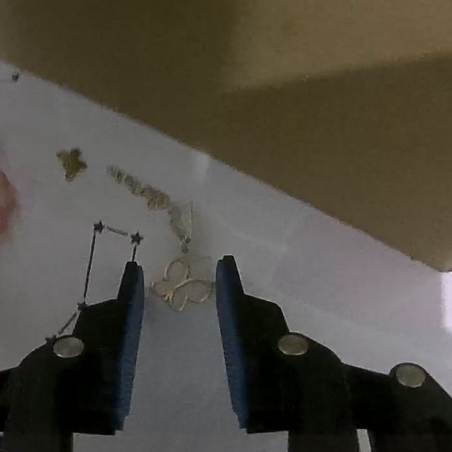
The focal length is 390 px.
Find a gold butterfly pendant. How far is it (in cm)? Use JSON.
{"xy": [179, 290], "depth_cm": 13.7}
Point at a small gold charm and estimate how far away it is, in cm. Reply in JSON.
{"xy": [72, 160], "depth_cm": 16.8}
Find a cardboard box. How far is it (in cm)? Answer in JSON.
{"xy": [373, 25], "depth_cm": 7.3}
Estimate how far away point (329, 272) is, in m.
0.136
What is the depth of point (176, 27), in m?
0.110
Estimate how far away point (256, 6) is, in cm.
8.8
